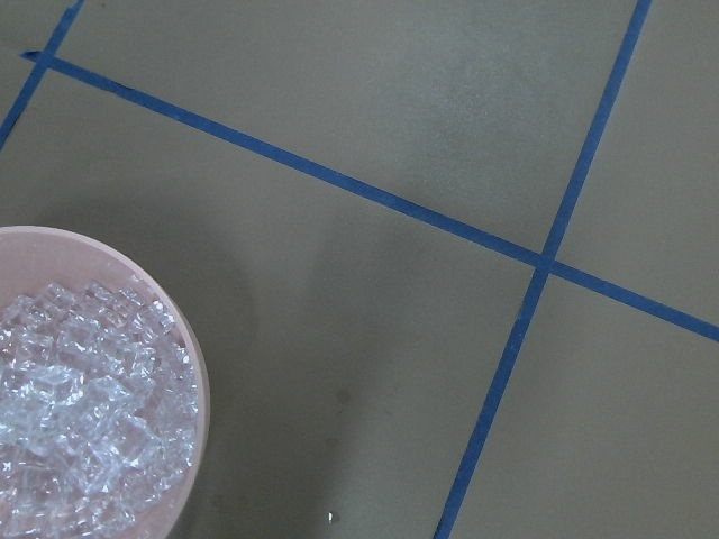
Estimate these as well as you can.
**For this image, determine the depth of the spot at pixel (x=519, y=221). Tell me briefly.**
Maybe 373 millimeters.

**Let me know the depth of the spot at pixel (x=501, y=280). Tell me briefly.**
Estimated at 367 millimeters.

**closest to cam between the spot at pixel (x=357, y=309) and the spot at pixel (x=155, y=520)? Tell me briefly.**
Should be the spot at pixel (x=155, y=520).

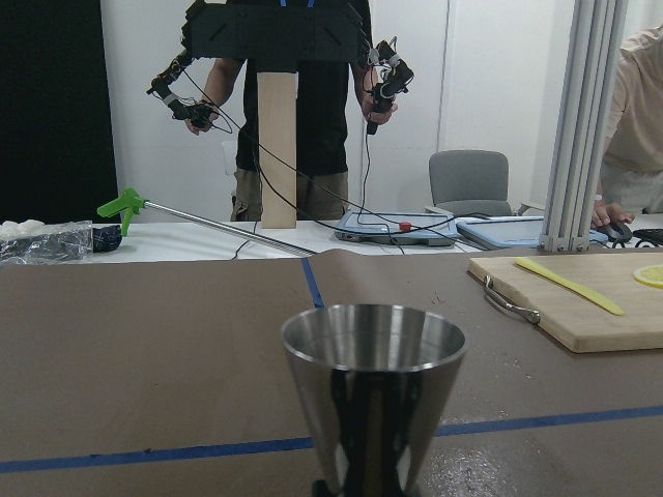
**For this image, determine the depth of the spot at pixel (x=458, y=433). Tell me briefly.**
Maybe 321 millimeters.

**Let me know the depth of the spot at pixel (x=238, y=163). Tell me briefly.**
Estimated at 1661 millimeters.

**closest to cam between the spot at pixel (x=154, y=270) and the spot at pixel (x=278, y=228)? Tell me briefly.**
Should be the spot at pixel (x=154, y=270).

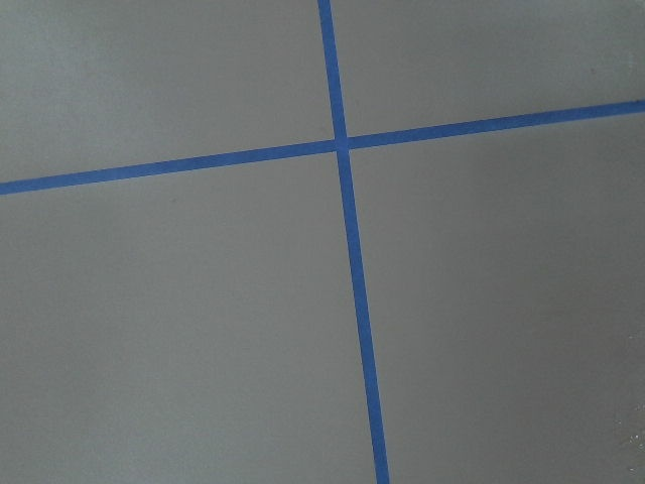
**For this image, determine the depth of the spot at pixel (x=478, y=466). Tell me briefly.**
Maybe 372 millimeters.

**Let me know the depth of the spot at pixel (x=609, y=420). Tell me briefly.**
Estimated at 368 millimeters.

